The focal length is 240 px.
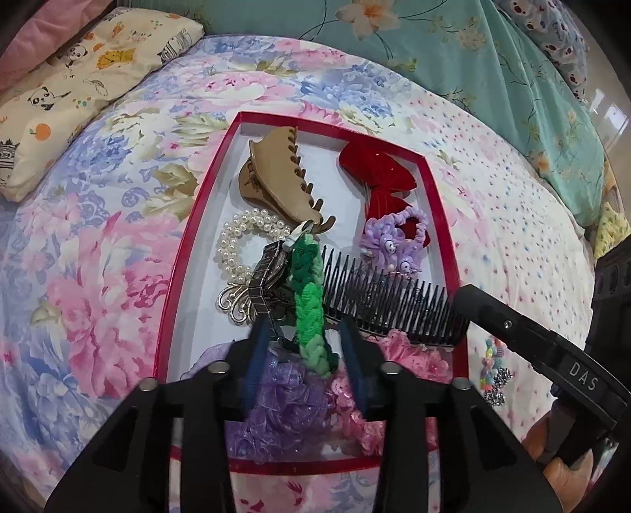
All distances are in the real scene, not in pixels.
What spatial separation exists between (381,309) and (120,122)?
0.350 meters

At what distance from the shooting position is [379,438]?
0.353ft

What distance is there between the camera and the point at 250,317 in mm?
152

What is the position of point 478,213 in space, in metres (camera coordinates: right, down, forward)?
(0.252, -0.067, 0.282)

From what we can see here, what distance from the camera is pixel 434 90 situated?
1.131ft

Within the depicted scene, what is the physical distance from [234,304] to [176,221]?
8.1 centimetres

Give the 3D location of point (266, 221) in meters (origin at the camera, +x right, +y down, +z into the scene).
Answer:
(-0.028, -0.028, 0.177)

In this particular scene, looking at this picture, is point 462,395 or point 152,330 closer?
point 462,395

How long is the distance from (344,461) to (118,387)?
15.4 cm

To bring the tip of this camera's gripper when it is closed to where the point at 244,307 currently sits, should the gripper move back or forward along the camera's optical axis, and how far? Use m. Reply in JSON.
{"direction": "forward", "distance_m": 0.023}

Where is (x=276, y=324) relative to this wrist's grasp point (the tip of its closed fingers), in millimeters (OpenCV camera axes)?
(-17, 4, 13)

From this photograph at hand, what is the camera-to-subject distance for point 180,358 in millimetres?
131

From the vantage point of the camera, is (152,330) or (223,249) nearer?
(152,330)

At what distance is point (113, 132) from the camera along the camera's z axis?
0.191 m

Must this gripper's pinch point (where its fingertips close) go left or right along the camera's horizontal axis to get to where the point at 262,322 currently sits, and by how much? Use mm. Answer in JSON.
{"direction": "left", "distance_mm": 19}

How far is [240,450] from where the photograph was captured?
103mm

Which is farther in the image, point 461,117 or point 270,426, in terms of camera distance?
point 461,117

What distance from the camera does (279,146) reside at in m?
0.190

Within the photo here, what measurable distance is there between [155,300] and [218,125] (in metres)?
0.193

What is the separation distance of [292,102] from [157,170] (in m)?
0.188

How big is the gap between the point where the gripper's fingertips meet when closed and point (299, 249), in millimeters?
41

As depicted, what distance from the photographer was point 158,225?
0.536 feet

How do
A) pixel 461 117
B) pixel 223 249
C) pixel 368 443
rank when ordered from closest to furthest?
pixel 368 443 → pixel 223 249 → pixel 461 117

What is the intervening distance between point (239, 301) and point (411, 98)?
42.6cm

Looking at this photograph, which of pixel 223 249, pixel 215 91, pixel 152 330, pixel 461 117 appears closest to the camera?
pixel 152 330

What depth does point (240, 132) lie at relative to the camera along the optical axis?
22.2 cm

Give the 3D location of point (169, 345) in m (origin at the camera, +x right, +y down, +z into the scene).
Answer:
(-0.079, 0.050, 0.121)
